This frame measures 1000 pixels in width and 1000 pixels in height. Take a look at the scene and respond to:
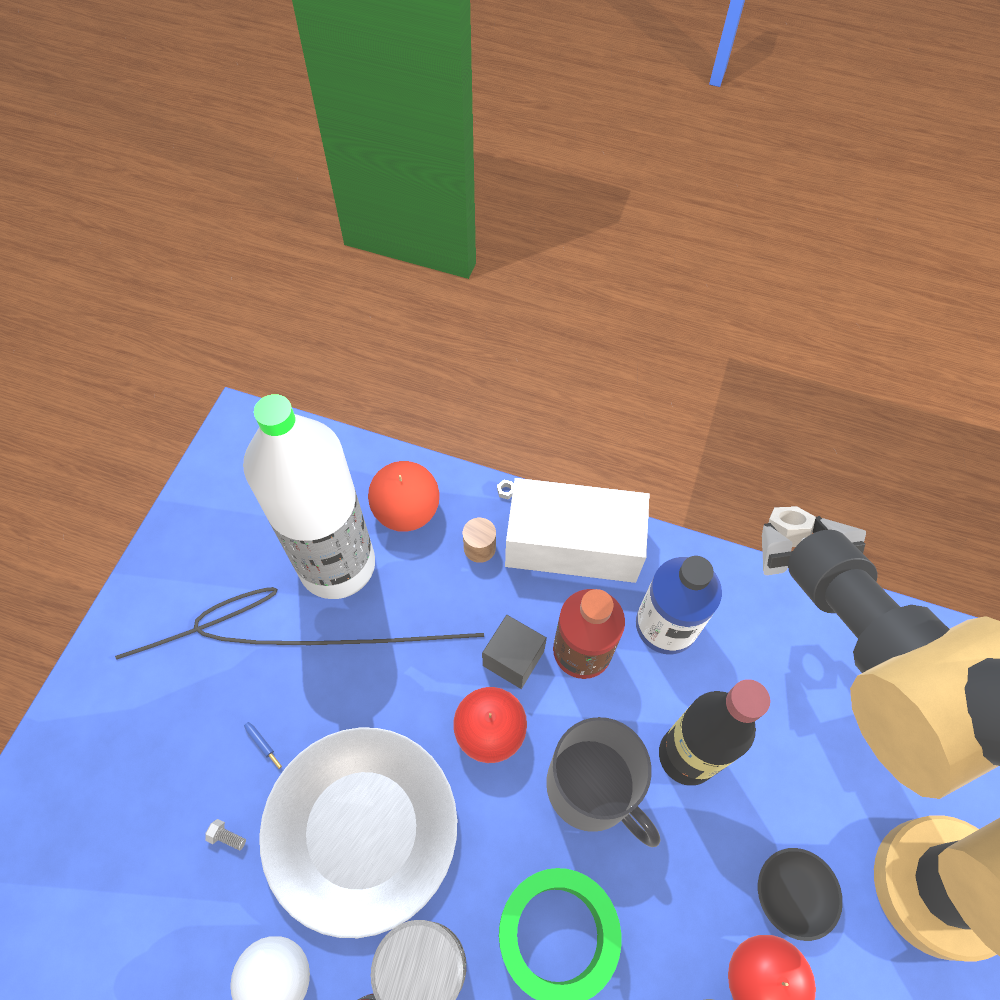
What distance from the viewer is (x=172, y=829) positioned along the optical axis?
0.81 m

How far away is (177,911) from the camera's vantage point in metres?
0.78

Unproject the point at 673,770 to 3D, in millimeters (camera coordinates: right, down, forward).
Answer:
(170, 266, 813)

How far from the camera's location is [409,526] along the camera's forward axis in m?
0.92

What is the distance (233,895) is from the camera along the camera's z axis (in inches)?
30.84

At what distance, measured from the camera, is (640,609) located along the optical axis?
0.89 m

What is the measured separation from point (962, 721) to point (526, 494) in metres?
0.48

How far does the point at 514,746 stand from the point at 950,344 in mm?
1723

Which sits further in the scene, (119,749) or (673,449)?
(673,449)

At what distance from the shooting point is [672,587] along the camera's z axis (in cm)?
79.6

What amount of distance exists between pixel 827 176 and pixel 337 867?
2.19m

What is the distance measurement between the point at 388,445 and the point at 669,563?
0.38 m

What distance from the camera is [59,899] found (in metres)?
0.78

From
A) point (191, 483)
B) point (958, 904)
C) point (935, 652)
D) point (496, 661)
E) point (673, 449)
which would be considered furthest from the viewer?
point (673, 449)

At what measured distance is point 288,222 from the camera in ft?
7.11

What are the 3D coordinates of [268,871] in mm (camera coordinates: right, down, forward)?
(-216, 347, 775)

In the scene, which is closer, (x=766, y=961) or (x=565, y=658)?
(x=766, y=961)
